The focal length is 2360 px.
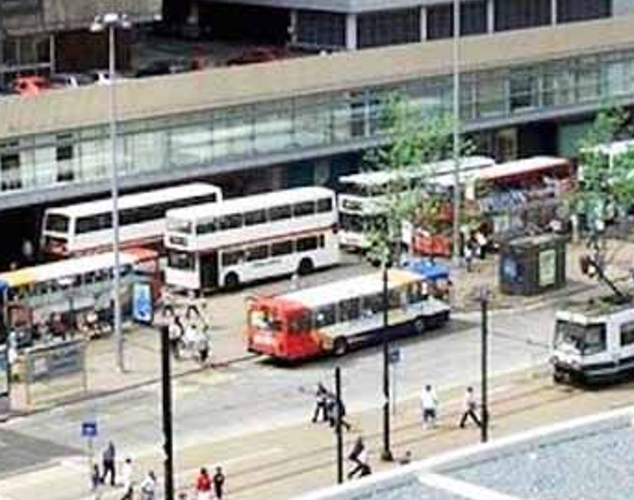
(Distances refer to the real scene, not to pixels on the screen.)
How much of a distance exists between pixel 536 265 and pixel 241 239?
9.96 meters

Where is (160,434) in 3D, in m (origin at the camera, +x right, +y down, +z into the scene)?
(-4.11, 4.85, 62.50)

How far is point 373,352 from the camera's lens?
71363mm

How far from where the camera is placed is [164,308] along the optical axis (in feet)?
251

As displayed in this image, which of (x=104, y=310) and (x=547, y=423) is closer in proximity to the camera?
(x=547, y=423)

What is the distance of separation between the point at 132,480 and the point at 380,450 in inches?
255

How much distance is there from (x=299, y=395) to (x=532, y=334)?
401 inches

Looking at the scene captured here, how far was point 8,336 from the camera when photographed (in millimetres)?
71273

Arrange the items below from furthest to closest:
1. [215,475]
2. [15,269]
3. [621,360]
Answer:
[15,269], [621,360], [215,475]

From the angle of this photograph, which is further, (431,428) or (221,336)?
(221,336)

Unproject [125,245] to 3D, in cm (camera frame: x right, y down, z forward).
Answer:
(-646, -16, 8001)

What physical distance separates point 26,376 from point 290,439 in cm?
886

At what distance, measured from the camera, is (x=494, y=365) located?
6932cm

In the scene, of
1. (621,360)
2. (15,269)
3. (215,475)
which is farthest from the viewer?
(15,269)

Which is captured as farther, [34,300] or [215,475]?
[34,300]

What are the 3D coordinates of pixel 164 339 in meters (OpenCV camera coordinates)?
(-3.31, 1.95, 51.43)

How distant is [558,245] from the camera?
78.9 m

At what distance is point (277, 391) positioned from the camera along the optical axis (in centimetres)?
6696

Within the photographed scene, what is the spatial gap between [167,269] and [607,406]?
2063cm

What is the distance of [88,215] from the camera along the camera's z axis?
260 ft

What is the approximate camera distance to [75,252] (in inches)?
3112

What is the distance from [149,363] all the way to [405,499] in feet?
92.6

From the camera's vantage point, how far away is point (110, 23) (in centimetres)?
7062
